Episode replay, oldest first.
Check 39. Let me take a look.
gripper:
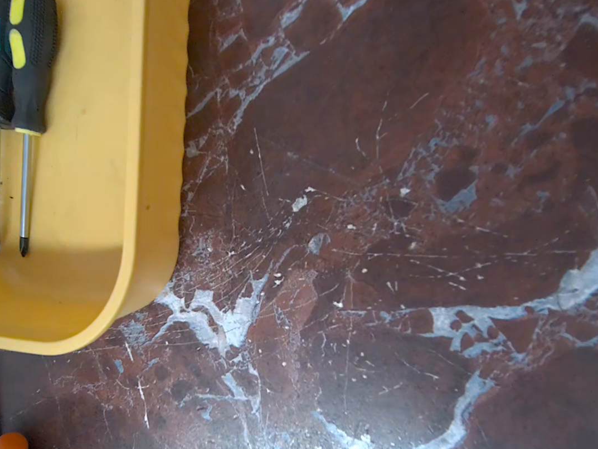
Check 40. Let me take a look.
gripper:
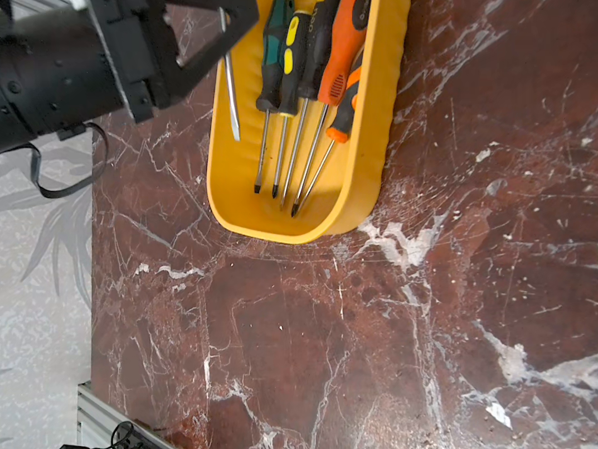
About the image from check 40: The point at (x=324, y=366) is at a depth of 34.3 cm.
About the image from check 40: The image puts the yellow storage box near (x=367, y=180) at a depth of 28.9 cm.
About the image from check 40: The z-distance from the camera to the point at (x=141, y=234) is 57.9 cm.
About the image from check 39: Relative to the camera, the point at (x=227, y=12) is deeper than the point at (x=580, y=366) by 3.9 cm.
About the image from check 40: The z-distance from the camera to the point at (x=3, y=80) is 18.9 cm.
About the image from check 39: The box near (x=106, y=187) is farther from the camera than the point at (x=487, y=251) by 3.3 cm.
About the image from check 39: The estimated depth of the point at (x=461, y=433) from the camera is 18.6 cm.
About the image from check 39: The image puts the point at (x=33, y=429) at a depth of 22.9 cm.
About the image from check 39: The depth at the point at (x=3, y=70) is 22.0 cm.
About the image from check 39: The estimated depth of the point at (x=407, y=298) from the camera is 19.4 cm.
